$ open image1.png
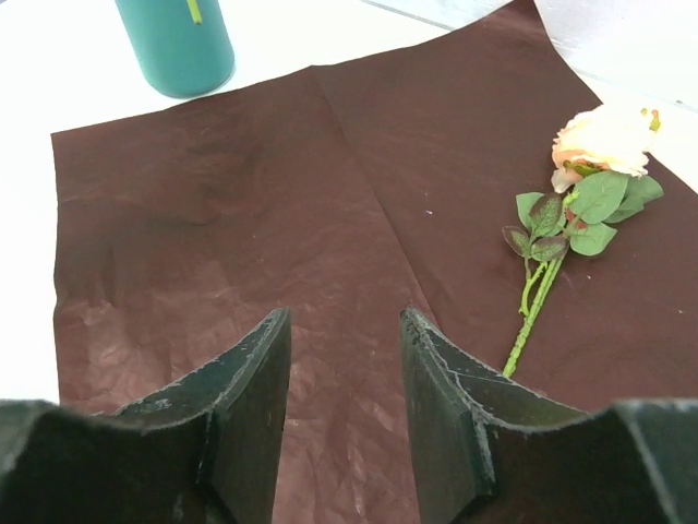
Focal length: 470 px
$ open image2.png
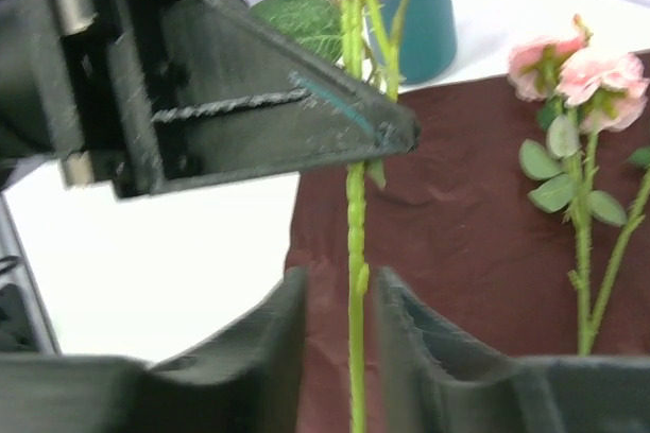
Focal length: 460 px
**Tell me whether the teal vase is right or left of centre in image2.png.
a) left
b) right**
b

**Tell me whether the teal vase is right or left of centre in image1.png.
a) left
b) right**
a

